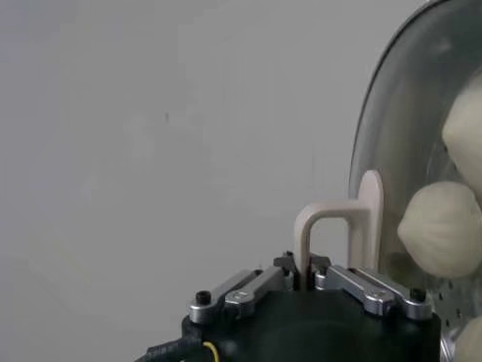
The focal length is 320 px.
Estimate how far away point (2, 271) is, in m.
0.480
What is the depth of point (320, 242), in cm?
50.0
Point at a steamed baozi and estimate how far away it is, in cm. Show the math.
Location: (441, 226)
Opposite edges: (423, 188), (466, 274)
Size in pixels = √((466 − 423)² + (274 − 188)²) = 96 px
Actual size ≈ 7.2 cm
Distance from the camera = focal length × actual size / size in pixels = 320 × 7.2 / 96 = 24.0 cm
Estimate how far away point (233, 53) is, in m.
0.482
